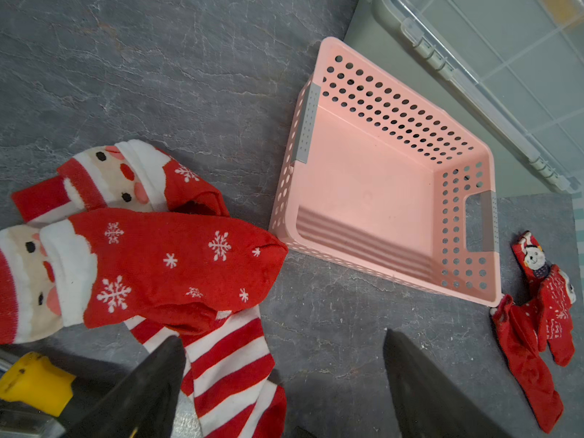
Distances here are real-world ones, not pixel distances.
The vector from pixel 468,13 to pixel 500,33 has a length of 4 cm.
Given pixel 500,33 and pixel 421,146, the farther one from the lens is pixel 421,146.
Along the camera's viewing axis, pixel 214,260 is 21 cm out.
